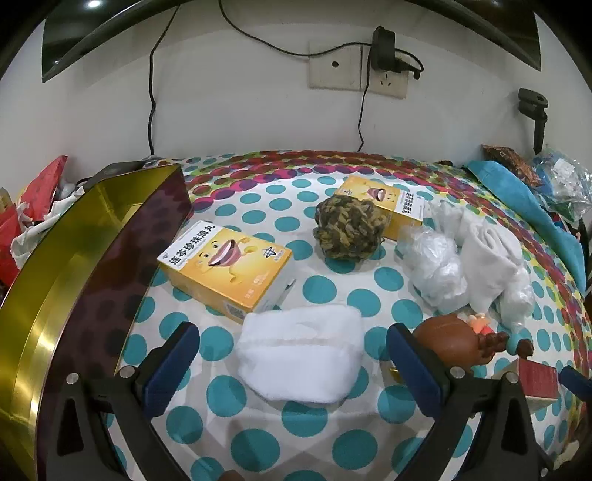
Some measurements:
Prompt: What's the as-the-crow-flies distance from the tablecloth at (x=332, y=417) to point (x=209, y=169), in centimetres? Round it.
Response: 36cm.

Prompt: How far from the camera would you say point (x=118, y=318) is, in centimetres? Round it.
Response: 12cm.

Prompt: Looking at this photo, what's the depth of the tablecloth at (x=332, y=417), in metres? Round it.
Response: 0.10m.

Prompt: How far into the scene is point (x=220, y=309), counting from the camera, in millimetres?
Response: 144mm.

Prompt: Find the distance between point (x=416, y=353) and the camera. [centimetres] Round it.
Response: 8cm.

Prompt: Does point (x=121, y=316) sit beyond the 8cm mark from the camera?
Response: Yes.

